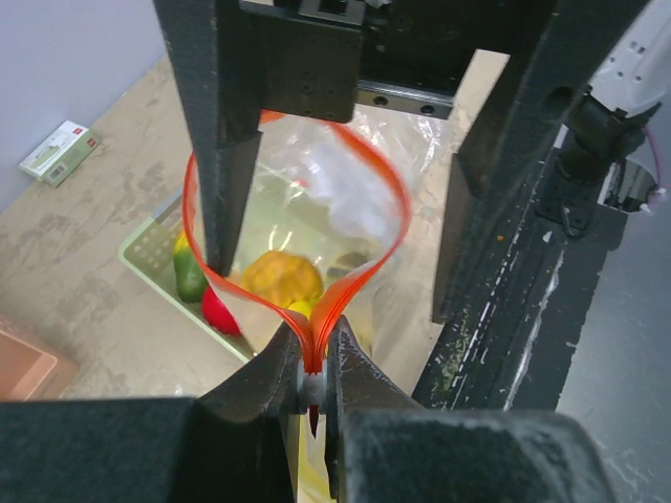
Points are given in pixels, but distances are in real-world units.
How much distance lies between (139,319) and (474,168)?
1.747 feet

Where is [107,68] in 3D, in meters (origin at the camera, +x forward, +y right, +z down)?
(0.720, -0.417, -0.333)

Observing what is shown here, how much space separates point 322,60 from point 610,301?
1.653 ft

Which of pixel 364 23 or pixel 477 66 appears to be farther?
pixel 477 66

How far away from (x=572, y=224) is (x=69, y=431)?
614mm

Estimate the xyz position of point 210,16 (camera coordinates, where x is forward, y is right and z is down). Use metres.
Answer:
(0.107, -0.035, -0.064)

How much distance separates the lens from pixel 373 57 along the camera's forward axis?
0.157 m

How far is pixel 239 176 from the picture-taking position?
0.473 feet

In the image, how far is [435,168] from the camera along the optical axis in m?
0.616

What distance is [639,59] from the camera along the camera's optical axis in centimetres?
40.2

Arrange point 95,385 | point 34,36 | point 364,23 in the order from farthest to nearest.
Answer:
point 34,36 → point 95,385 → point 364,23

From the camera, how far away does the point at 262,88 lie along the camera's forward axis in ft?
0.512

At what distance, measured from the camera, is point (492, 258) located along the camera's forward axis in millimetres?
546

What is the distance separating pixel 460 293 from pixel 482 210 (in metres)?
0.031

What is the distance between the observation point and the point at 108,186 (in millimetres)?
660

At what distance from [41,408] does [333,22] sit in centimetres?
13.5

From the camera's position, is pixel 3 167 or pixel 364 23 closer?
pixel 364 23

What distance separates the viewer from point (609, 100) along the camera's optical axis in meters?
0.445

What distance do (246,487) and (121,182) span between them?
2.356ft

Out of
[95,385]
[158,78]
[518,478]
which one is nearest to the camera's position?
[518,478]

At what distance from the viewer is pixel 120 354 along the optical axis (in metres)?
0.529

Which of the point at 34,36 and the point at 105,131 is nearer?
the point at 34,36

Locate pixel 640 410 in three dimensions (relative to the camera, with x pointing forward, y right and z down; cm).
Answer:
(44.0, 32.7, 16.9)
